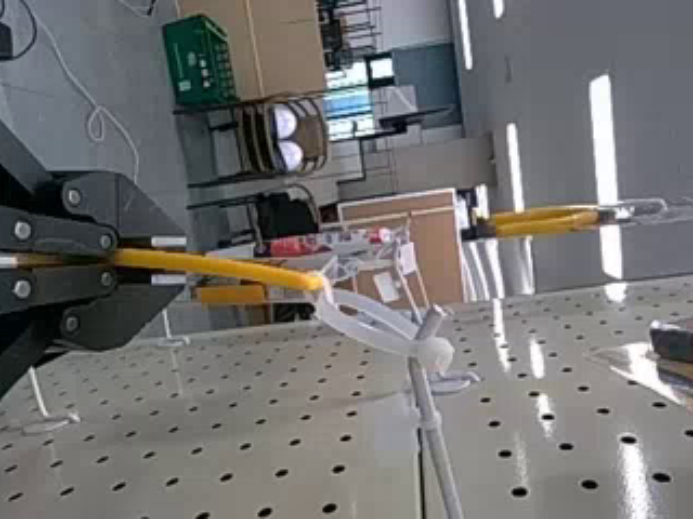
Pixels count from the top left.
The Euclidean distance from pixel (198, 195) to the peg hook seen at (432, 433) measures 3.39m.
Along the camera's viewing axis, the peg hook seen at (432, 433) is 0.13m out.
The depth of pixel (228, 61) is 3.37m.
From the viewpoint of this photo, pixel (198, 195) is 3.32m away.
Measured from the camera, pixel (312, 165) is 3.37m away.
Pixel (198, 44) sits 3.11m from the camera.
